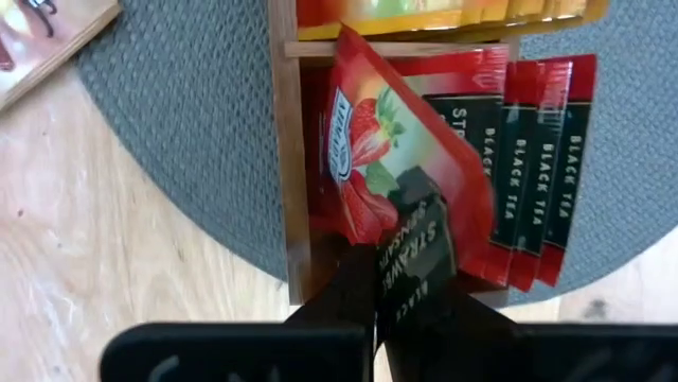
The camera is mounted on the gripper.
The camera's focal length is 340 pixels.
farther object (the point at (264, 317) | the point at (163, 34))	The point at (264, 317).
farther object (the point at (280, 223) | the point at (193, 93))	The point at (280, 223).
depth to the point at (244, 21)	5.4 inches.
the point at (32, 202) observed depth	5.6 inches.
